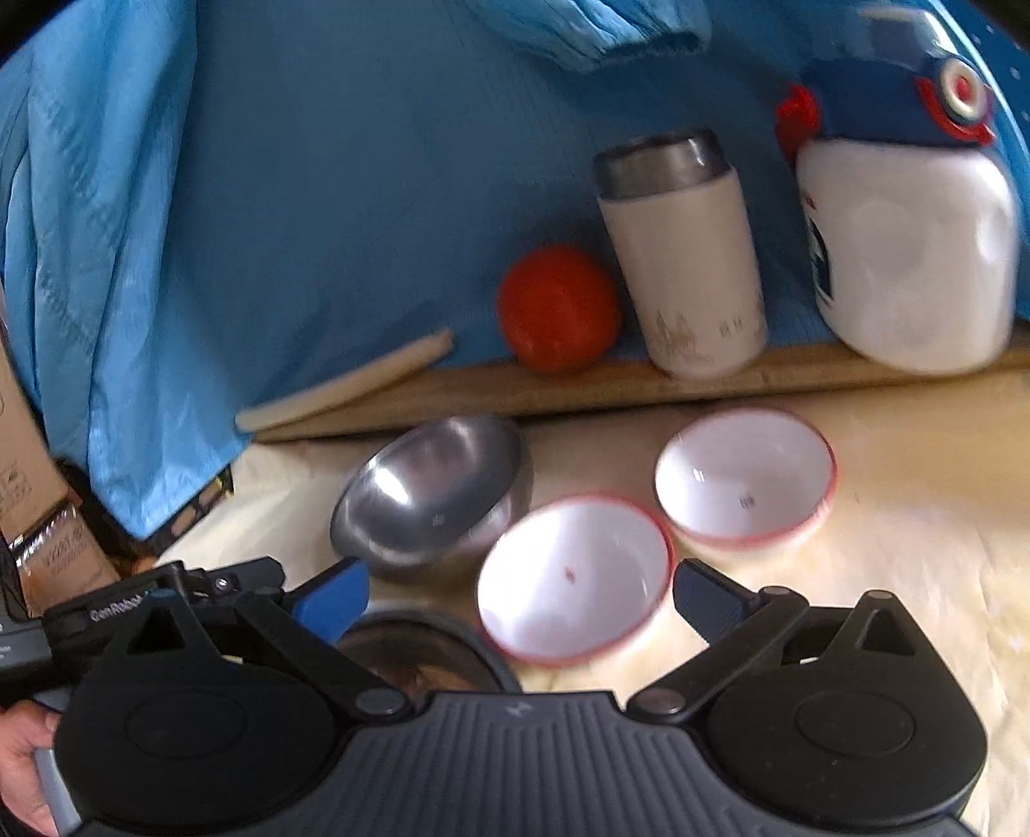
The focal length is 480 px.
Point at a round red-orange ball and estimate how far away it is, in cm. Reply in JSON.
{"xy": [558, 308], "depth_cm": 23.5}
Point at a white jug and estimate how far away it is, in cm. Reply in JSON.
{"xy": [908, 252], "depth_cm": 12.2}
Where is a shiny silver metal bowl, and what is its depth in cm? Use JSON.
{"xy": [434, 492], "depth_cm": 28.7}
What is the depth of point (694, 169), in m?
0.156
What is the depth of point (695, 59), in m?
0.155
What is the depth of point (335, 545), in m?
0.248
